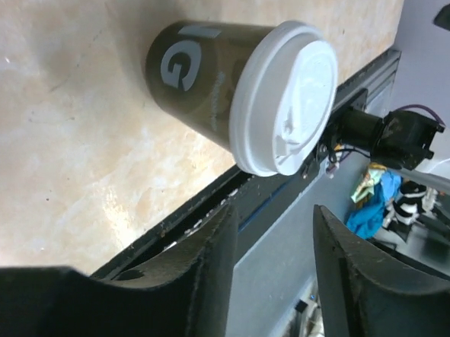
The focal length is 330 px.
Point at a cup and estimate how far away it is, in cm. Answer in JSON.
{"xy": [243, 78], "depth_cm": 15.5}
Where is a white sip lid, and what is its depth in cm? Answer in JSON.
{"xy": [285, 90], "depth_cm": 15.5}
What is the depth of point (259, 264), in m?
0.500
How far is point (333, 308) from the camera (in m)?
0.094
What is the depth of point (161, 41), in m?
0.201
